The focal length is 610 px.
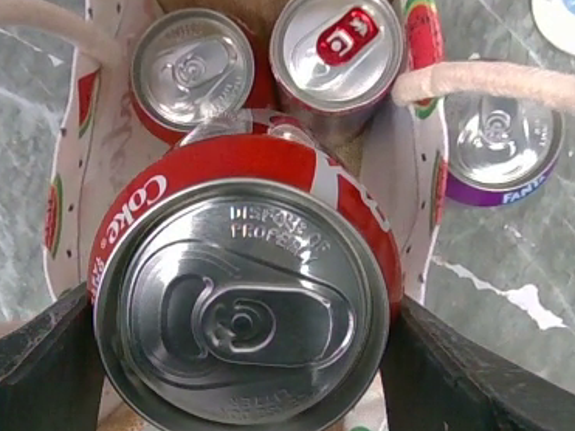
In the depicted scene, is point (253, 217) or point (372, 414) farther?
point (372, 414)

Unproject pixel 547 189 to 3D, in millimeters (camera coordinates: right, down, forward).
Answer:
(154, -15, 368)

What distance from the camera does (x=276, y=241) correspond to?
0.109 m

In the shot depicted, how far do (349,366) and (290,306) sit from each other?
17 millimetres

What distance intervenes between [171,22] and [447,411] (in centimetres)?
21.4

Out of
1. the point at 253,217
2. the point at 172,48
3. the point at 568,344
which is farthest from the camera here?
the point at 568,344

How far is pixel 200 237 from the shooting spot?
0.108 m

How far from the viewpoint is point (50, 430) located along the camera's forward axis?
0.310ft

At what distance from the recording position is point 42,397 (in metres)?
0.090

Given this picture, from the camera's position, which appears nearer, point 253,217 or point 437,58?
point 253,217

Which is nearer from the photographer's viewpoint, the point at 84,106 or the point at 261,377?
the point at 261,377

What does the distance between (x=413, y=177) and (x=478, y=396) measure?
0.571ft

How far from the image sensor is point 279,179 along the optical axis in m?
0.109

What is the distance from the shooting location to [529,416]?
3.12 inches

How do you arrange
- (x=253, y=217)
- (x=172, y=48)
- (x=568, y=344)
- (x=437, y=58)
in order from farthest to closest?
(x=568, y=344)
(x=172, y=48)
(x=437, y=58)
(x=253, y=217)

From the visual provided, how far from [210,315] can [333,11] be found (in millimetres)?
165

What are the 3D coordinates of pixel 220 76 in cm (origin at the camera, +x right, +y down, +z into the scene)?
(-2.9, -5.9, 25.9)

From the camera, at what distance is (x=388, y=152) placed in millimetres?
296

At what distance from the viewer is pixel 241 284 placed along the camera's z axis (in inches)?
4.32

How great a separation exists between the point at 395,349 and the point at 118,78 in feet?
0.597

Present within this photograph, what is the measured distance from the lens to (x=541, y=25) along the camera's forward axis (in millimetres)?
368

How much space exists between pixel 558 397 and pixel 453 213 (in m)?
0.288

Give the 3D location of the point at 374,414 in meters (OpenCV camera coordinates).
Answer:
(0.032, 0.075, 0.228)
